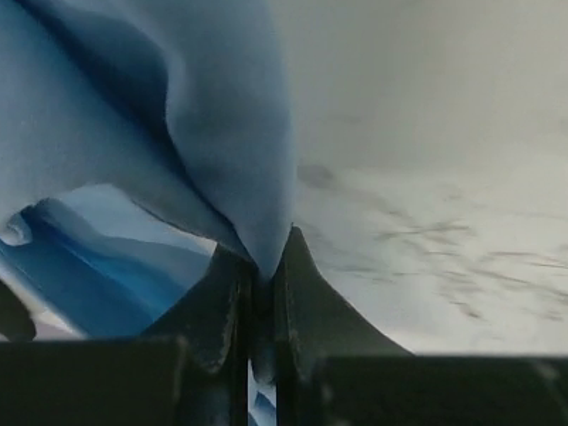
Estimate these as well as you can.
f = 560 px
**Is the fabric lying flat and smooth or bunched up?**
It is bunched up where the gripper pinches it.

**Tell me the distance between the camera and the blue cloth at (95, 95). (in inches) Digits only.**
4.6

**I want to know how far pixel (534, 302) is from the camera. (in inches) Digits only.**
7.1

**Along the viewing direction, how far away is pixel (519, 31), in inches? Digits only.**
3.5

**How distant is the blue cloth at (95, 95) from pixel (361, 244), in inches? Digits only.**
3.9

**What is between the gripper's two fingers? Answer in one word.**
Cloth

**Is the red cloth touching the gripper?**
The cloth touching the gripper is blue, not red.

